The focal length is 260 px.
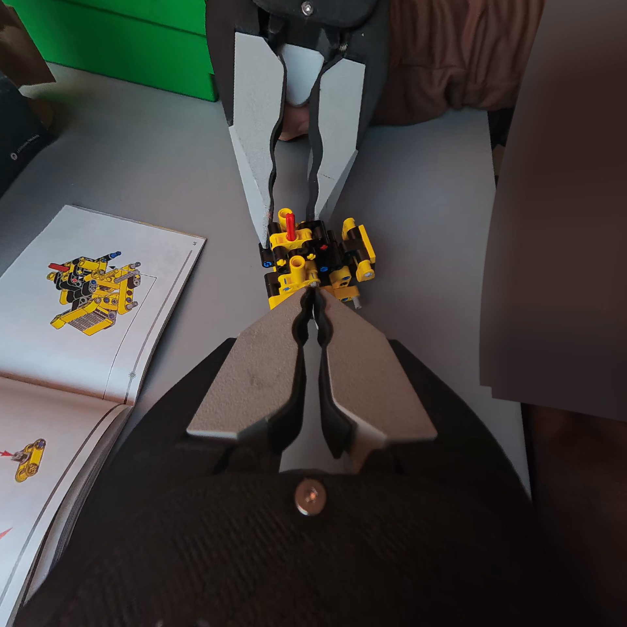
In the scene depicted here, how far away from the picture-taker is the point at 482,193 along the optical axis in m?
0.25

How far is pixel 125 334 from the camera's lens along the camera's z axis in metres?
0.16

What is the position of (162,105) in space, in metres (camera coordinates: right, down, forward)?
(-0.135, -0.185, 0.234)

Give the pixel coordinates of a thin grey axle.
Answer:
[315,284]

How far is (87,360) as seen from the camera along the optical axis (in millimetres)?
153

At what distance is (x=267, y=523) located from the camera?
0.05 m

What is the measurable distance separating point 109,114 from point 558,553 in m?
0.44

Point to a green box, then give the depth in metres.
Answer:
[119, 40], 0.208 metres

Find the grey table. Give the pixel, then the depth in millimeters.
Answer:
[136,152], 214 millimeters

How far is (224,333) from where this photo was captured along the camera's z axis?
0.17m

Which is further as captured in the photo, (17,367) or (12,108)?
(12,108)

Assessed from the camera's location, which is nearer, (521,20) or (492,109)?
(521,20)

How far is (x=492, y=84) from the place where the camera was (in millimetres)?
257

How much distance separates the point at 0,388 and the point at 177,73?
262 millimetres

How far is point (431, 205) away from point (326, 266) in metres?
0.14

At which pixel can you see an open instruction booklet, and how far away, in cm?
[85,305], 16.3 cm

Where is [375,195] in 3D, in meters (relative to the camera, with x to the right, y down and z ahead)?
(0.054, -0.104, 0.230)

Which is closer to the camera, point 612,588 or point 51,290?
point 612,588

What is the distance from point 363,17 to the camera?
0.435 feet

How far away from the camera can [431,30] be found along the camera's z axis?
8.78 inches

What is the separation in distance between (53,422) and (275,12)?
0.23 m
